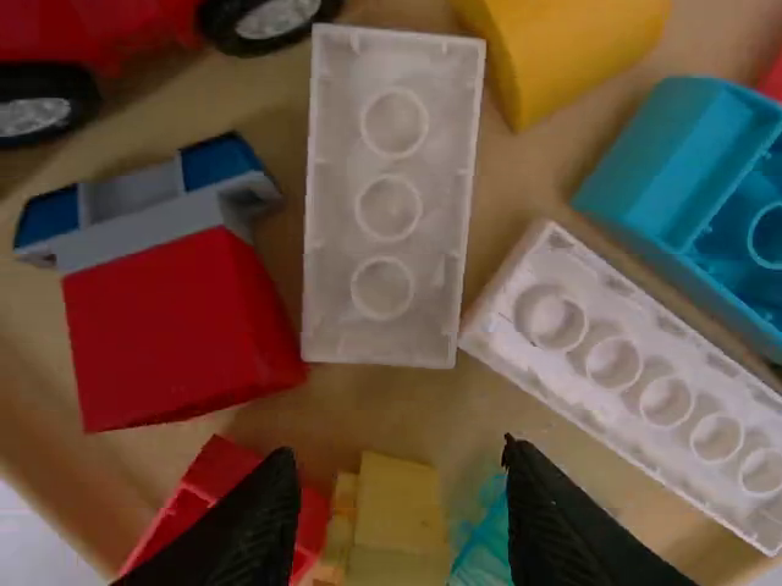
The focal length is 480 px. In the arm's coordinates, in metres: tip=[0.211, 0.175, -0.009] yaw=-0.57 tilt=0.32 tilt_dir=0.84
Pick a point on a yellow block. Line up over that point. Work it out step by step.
Yellow block: pixel (398, 503)
Where the gripper would land: (398, 426)
Gap right in the picture ~ -0.001 m
Gap up in the picture ~ -0.009 m
Picture right, in the arm's axes = (cos(yaw), sin(yaw)) = (cos(-0.57), sin(-0.57)) = (0.842, -0.540)
Picture up, in the arm's axes = (-sin(yaw), cos(yaw)) = (0.540, 0.842)
Move = gap right * picture right + gap up * picture up = -0.001 * (0.842, -0.540) + (-0.009) * (0.540, 0.842) = (-0.006, -0.007) m
Target = tip + move = (0.211, 0.175) + (-0.006, -0.007) = (0.205, 0.168) m
Distance to move = sqrt((-0.006)**2 + (-0.007)**2) = 0.009 m
Lined up to begin with (within 0.02 m)? 0.009 < 0.02, so yes
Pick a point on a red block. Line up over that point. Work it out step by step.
Red block: pixel (177, 324)
Where the gripper would land: (398, 426)
Gap right in the picture ~ -0.039 m
Gap up in the picture ~ 0.032 m
Picture right, in the arm's axes = (cos(yaw), sin(yaw)) = (cos(-0.57), sin(-0.57)) = (0.842, -0.540)
Picture up, in the arm's axes = (-sin(yaw), cos(yaw)) = (0.540, 0.842)
Move = gap right * picture right + gap up * picture up = -0.039 * (0.842, -0.540) + 0.032 * (0.540, 0.842) = (-0.016, 0.048) m
Target = tip + move = (0.211, 0.175) + (-0.016, 0.048) = (0.195, 0.223) m
Distance to move = sqrt((-0.016)**2 + 0.048**2) = 0.051 m
Lined up to begin with (within 0.02 m)? 0.051 >= 0.02, so no
